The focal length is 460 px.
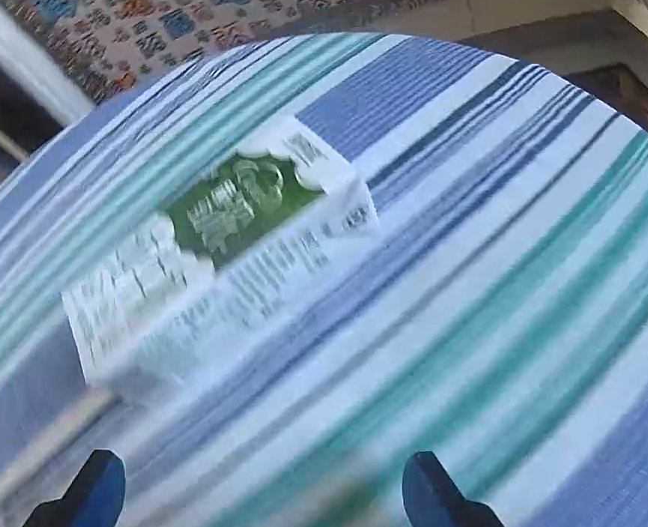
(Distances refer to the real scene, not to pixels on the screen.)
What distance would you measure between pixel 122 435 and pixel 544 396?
0.543 feet

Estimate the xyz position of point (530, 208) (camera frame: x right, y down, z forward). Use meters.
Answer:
(0.082, -0.024, 0.171)

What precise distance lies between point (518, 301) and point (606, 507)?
0.249ft

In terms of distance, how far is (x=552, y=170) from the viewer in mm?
176

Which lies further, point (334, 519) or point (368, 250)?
point (368, 250)

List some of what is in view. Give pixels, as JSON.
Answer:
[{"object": "green panel", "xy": [225, 247]}]

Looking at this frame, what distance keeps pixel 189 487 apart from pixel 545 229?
0.17m

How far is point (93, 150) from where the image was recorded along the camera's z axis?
12.23 inches

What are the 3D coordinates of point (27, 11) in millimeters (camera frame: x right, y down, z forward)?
(-416, -400, 515)

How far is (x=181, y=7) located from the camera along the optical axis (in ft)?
1.97

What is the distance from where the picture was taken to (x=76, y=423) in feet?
0.61

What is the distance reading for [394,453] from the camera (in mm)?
140

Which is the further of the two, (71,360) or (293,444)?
(71,360)

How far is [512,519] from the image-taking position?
0.12 meters

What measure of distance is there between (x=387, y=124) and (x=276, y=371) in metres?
0.13

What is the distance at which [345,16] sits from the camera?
2.231 ft

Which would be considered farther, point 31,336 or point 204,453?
point 31,336

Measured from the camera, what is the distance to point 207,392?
0.17 metres
